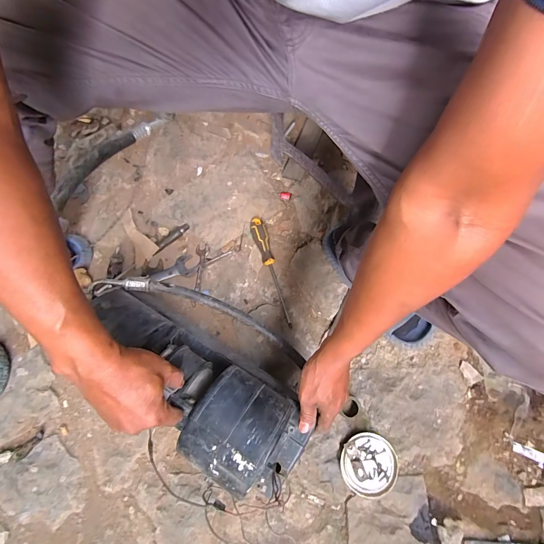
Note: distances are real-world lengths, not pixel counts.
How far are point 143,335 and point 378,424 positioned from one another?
1.541ft

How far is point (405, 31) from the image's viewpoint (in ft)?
0.982

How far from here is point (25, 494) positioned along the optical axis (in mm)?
628

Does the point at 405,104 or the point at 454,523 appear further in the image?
the point at 454,523

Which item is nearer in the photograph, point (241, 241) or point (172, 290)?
point (172, 290)

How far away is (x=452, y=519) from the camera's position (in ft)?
1.955

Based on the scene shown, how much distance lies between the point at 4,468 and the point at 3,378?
0.170m

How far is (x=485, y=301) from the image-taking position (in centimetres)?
28.7

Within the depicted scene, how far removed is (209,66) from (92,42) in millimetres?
124

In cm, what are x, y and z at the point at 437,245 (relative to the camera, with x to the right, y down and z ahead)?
(13.4, -2.1, 26.7)

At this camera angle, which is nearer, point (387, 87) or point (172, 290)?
point (387, 87)

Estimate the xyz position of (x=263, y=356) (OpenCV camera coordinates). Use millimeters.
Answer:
(-18, 173, 674)

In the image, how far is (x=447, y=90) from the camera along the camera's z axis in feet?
0.953

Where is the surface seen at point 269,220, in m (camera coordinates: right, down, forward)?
(-0.007, -0.119, 0.762)

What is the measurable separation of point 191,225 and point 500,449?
30.26 inches

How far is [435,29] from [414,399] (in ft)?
1.907

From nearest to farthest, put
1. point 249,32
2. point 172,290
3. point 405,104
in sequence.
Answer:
point 405,104, point 249,32, point 172,290

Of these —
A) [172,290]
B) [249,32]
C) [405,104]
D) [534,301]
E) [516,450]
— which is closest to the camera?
[534,301]

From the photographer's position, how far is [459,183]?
0.753 feet

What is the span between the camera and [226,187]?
77.0 centimetres

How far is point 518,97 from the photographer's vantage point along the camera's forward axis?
0.578 ft

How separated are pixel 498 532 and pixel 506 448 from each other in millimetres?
141

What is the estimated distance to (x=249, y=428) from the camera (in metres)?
0.385
